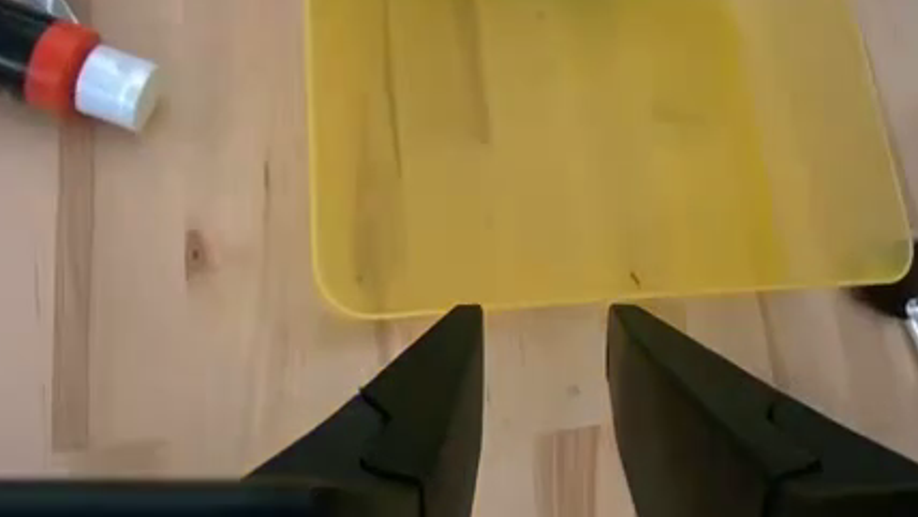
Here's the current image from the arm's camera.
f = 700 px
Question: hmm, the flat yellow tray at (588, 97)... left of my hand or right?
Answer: right

